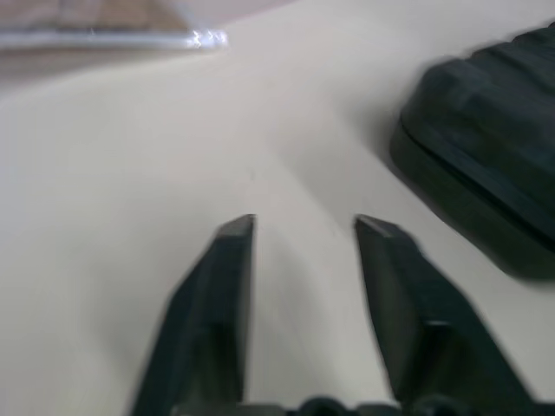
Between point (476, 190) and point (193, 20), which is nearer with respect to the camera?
point (476, 190)

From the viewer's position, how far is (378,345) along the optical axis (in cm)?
8.5

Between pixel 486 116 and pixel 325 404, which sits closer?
pixel 325 404

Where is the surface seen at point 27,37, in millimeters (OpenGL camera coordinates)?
(-161, 110, -218)

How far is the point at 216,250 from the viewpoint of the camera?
75 mm

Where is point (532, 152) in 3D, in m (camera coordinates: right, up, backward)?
(0.118, 0.026, -0.158)

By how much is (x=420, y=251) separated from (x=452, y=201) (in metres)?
0.127

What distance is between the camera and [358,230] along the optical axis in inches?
4.11

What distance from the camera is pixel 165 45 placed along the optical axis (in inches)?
9.74

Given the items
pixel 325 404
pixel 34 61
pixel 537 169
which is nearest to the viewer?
pixel 325 404

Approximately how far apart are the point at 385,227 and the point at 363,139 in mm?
140

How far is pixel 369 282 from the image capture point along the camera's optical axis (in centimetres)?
8.9

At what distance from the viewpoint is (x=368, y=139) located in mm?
218

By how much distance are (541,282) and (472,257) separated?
0.035 meters

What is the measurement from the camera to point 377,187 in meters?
0.198

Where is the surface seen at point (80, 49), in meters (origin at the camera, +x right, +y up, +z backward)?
(-0.135, 0.109, -0.231)

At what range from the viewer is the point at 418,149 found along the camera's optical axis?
192 mm

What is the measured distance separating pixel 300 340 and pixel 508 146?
13.6 centimetres

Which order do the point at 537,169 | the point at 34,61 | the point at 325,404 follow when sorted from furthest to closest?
the point at 34,61 → the point at 537,169 → the point at 325,404

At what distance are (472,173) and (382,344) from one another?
0.431 ft

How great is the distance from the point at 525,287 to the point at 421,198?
68 mm

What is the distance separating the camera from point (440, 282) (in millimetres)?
70
